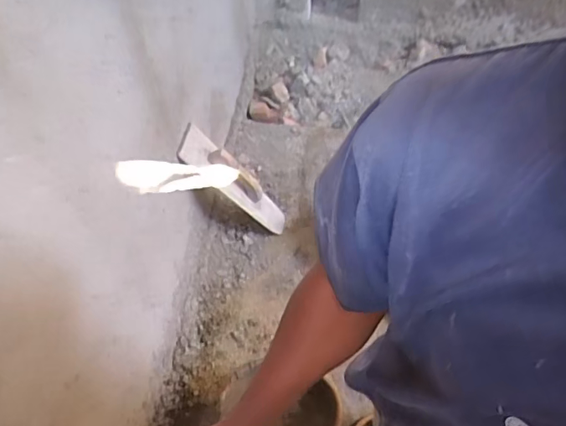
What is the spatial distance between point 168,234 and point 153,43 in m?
0.48

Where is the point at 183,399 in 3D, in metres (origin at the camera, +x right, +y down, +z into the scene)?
(-0.258, 0.484, 1.301)

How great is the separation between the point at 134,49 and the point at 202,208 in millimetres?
606

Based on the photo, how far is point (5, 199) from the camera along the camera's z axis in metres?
0.69

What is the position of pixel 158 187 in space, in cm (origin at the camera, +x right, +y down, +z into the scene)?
(-30.0, -6.2, 120.8)

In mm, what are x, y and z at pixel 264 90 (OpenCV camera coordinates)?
(-68, -466, 1905)

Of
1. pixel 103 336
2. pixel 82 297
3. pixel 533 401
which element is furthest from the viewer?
pixel 103 336

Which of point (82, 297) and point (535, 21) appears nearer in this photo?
point (82, 297)

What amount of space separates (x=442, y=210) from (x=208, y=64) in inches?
56.57

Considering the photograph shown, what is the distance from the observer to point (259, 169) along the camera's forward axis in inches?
67.34

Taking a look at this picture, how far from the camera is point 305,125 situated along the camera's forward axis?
6.066ft

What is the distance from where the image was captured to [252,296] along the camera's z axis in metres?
1.48

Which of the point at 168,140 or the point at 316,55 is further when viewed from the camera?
the point at 316,55

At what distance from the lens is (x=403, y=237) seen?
0.886 feet

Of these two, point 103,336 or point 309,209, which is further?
point 309,209

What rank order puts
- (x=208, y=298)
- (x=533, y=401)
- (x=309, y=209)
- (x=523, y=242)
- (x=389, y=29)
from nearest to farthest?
(x=523, y=242)
(x=533, y=401)
(x=208, y=298)
(x=309, y=209)
(x=389, y=29)

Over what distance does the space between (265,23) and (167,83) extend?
2.859ft

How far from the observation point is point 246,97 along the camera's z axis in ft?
6.37

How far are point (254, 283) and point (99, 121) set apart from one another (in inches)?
29.06

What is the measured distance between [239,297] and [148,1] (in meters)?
0.83

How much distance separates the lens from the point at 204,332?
1.42 m

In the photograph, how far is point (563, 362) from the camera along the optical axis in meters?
0.22

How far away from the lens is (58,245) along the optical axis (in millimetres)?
832
